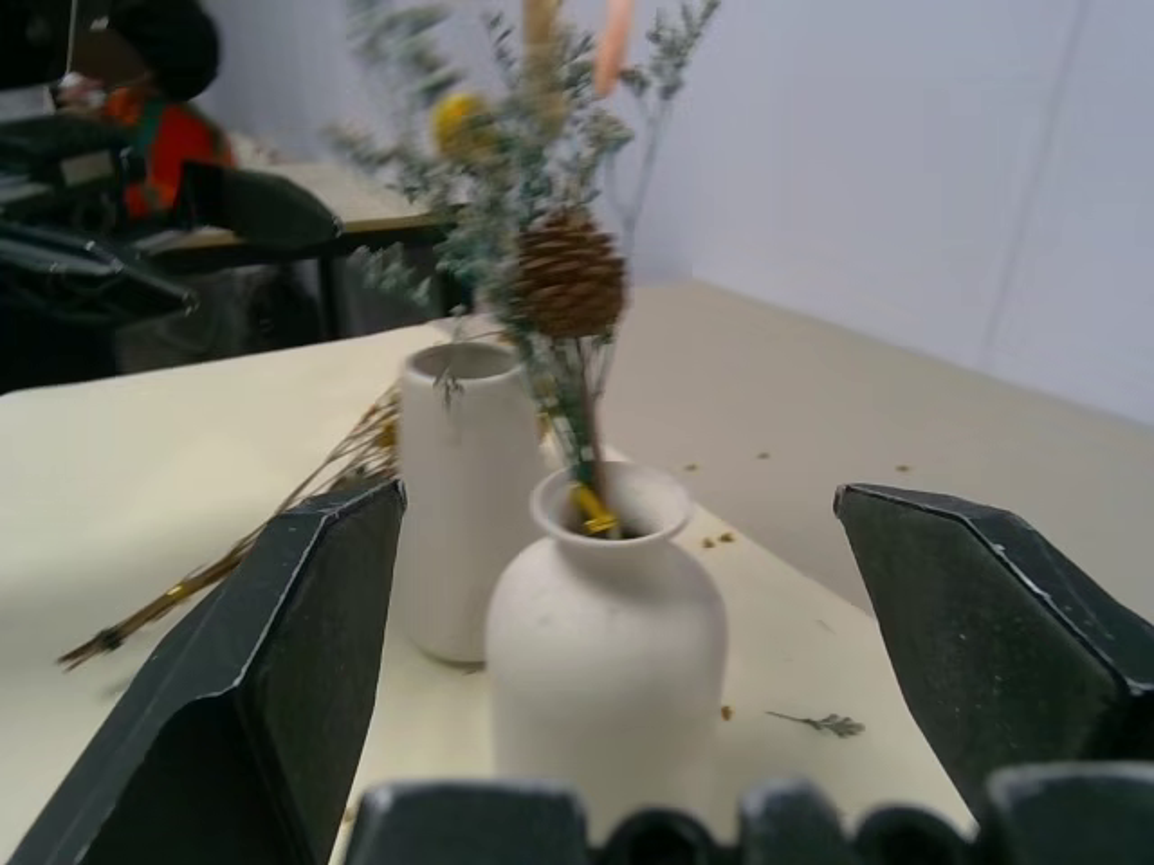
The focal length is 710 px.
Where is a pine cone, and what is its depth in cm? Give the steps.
Location: (570, 283)
Opposite edges: (571, 211), (571, 337)
Size in the image = 337 - 211 = 126 px
True size ≈ 3.5 cm
Depth = focal length · true size / size in the image = 710 · 3.5 / 126 = 19.7 cm
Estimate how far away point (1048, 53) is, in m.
0.57
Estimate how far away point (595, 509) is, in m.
0.22
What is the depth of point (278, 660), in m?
0.06
